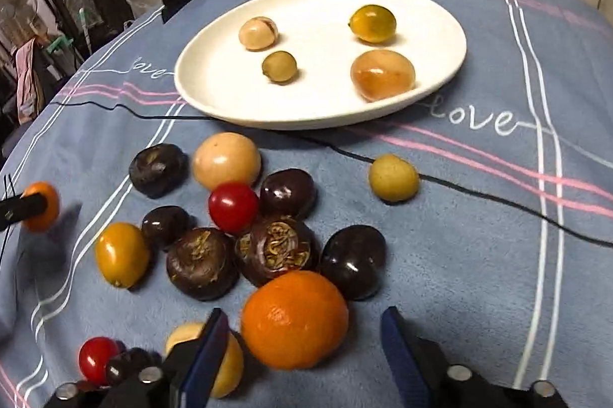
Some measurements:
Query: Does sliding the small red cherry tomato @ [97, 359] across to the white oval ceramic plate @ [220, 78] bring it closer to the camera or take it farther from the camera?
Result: farther
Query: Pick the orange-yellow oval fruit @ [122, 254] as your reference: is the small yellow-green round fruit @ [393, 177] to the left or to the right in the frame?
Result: right
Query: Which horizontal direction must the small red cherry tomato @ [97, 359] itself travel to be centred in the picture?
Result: right
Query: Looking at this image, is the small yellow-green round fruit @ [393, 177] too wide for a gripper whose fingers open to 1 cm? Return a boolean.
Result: True
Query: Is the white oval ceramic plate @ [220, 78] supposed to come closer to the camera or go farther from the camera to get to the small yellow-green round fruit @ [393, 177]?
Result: closer
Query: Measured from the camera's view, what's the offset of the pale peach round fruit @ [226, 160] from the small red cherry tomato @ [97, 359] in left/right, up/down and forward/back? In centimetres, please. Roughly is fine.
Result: right by 7; up by 12; forward by 4
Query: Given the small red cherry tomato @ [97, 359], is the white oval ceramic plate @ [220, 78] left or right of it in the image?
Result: right
